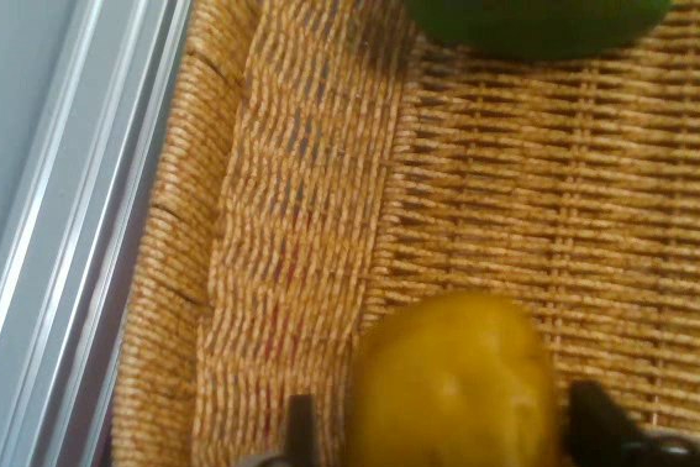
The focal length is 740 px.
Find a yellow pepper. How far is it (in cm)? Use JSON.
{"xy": [453, 415], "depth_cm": 19.1}
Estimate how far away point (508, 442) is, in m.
0.186
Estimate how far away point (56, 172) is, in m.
0.313
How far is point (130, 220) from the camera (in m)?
0.296
